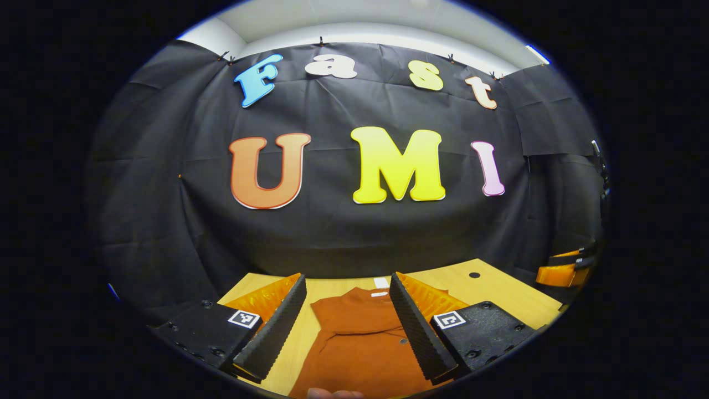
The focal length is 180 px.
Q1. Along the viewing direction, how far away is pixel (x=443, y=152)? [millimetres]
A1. 597 mm.

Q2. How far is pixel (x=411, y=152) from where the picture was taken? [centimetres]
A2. 58.3 cm.

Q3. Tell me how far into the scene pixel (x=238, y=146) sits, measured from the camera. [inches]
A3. 21.6 in.

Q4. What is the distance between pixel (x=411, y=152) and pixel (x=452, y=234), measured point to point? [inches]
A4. 15.9 in.

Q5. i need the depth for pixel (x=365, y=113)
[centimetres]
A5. 57.3 cm.

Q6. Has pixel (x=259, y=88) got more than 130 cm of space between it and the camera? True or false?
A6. False.

